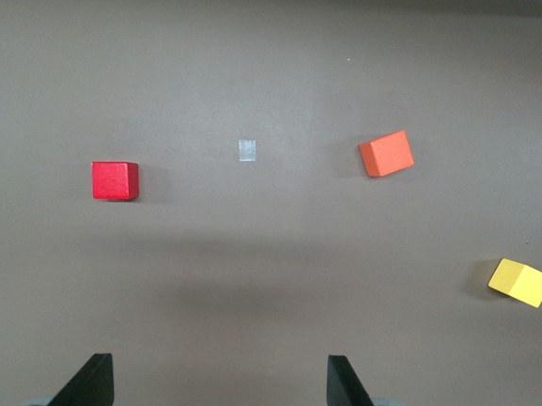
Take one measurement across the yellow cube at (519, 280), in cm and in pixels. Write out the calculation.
Actual span: about 5.0 cm
Edges: (512, 297), (526, 265)
Span in pixels = sqrt((526 - 512)^2 + (297 - 265)^2) = 35 px
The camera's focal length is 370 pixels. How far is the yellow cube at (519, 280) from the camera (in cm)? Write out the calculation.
Distance = focal length * actual span / span in pixels = 370 * 5.0 / 35 = 52.9 cm
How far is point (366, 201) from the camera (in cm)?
54.8
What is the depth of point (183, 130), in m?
0.53
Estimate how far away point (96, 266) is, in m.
0.55
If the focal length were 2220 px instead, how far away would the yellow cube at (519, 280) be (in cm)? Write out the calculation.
Distance = focal length * actual span / span in pixels = 2220 * 5.0 / 35 = 317.1 cm
